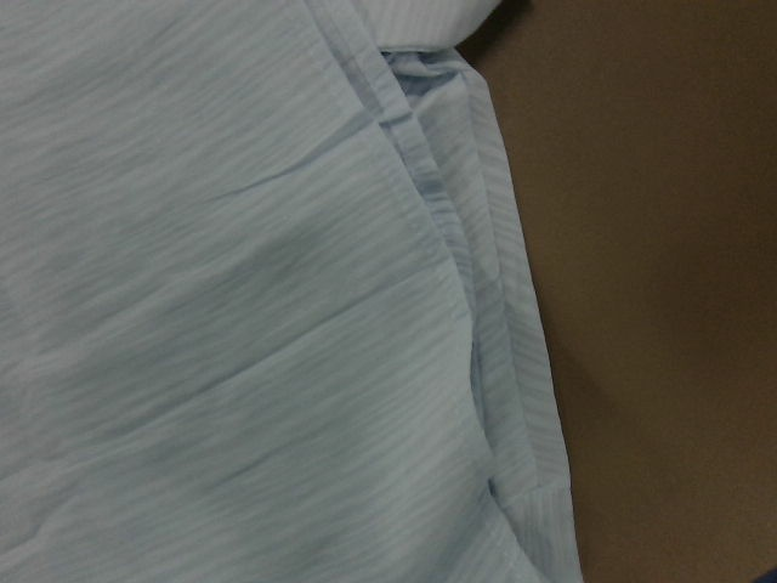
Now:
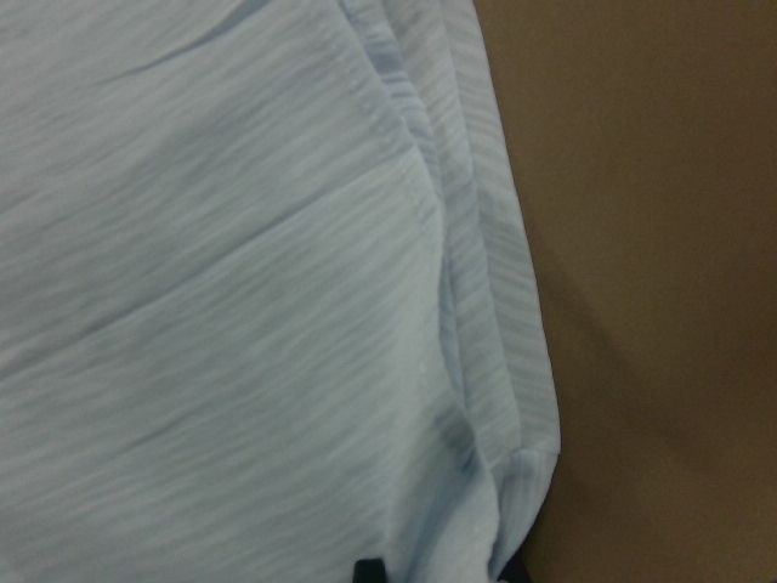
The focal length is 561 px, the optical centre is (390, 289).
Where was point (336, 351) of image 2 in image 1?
[388, 413]
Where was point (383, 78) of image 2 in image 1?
[427, 200]
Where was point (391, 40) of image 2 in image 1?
[435, 171]
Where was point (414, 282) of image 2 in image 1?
[449, 361]
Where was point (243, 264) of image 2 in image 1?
[318, 343]
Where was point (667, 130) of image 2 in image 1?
[654, 241]
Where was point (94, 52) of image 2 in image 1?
[205, 176]
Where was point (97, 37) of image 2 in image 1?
[207, 164]
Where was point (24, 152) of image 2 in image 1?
[153, 253]
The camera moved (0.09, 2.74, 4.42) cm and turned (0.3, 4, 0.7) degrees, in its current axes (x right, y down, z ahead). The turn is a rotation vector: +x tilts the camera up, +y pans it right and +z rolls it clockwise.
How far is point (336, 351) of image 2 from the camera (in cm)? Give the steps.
Same point in image 1: (388, 413)
Lens distortion: small
Corrected for the turn = (388, 413) rotated by (-0.3, -4, -0.7) degrees = (350, 417)
Disparity in y = 417 - 351 = 66 px
Pixels from centre = 417 - 289 = 128 px
Depth = (focal length · move down - pixels from centre · move ahead) / disparity = (561 · 2.74 - 128 · 4.42) / 66 = (1537.14 - 565.76) / 66 = 971.38 / 66 = 14.7 cm
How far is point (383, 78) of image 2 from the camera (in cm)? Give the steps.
Same point in image 1: (427, 200)
Lens distortion: small
Corrected for the turn = (427, 200) rotated by (-0.3, -4, -0.7) degrees = (387, 203)
Disparity in y = 203 - 78 = 125 px
Pixels from centre = 203 - 289 = -86 px
Depth = (focal length · move down - pixels from centre · move ahead) / disparity = (561 · 2.74 - (-86) · 4.42) / 125 = (1537.14 - (-380.12)) / 125 = 1917.26 / 125 = 15.3 cm
